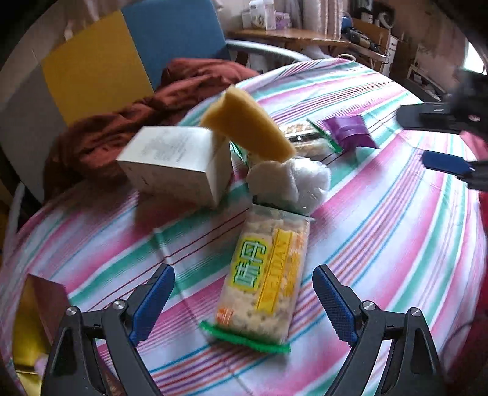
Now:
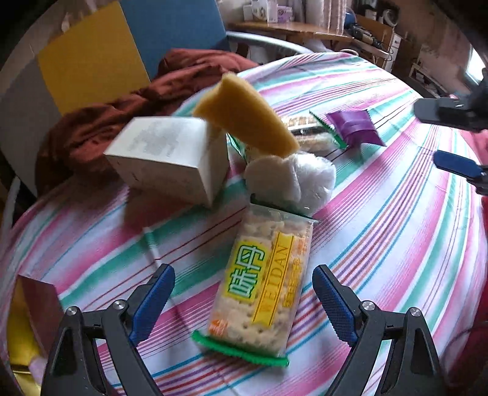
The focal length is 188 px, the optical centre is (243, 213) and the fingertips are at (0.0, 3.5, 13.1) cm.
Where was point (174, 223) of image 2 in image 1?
[182, 223]
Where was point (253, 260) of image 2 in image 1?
[256, 254]
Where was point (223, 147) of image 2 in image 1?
[227, 154]
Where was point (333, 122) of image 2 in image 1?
[329, 128]
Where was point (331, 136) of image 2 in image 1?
[326, 142]
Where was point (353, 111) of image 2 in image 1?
[348, 116]
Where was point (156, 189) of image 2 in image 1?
[166, 193]
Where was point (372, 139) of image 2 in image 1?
[366, 142]
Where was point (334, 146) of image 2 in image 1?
[330, 151]
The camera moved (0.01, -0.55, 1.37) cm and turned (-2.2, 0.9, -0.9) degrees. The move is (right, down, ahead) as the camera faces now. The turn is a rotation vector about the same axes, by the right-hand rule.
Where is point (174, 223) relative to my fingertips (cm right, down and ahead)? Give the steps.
In image 1: (182, 223)
Lens distortion: small
With the camera's turn undone = (182, 223) rotated by (2.2, -0.9, 0.9) degrees = (179, 215)
Disparity in y = 215 - 223 = -8 px, too small to triangulate
Depth ≈ 14.4 cm
Right of the camera ≈ -5.5 cm
Down from the camera ≈ 0.8 cm
From the fingertips = (right, down, depth) - fingertips = (-5.5, 0.8, 14.4) - (0.0, 3.5, 13.1) = (-5.5, -2.7, 1.3) cm
If I closed now, would that point be between the fingertips? no
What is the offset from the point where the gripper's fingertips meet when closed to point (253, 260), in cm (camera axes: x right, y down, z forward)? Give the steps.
In image 1: (256, 254)
Lens distortion: small
With the camera's turn undone = (256, 254) rotated by (2.2, -0.9, 0.9) degrees = (252, 247)
Disparity in y = 247 - 260 = -13 px
Pixels from centre = 247 - 213 = 34 px
Depth = (focal length × move down - pixels from centre × move ahead) / disparity = (188 × (-0.55) - 34 × 1.37) / (-13) = (-103.4 - 46.58) / (-13) = -149.98 / (-13) = 11.5 cm
Right of the camera ≈ 0.7 cm
Down from the camera ≈ 3.0 cm
From the fingertips = (right, down, depth) - fingertips = (0.7, 3.0, 11.5) - (0.0, 3.5, 13.1) = (0.7, -0.5, -1.6) cm
If I closed now, would that point be between the fingertips? yes
